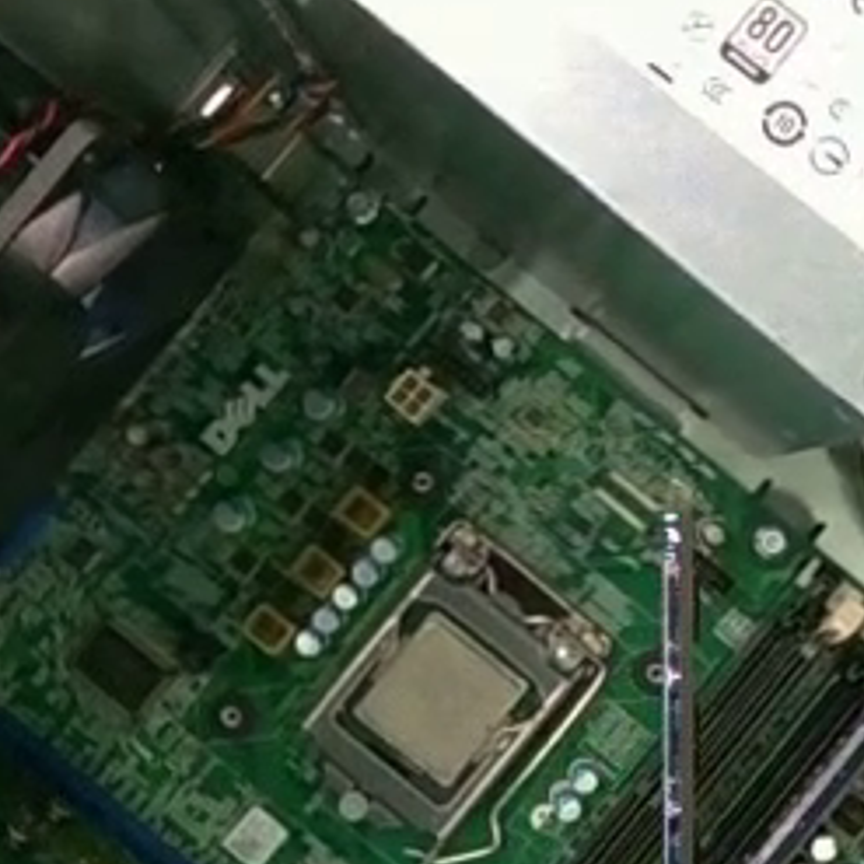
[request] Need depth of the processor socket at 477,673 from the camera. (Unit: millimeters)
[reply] ~339 millimeters.
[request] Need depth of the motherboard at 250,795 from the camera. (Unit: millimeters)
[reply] ~343 millimeters.
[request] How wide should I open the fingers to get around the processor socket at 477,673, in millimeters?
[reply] ~65 millimeters.
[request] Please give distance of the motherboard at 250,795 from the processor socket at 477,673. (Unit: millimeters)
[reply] ~65 millimeters.
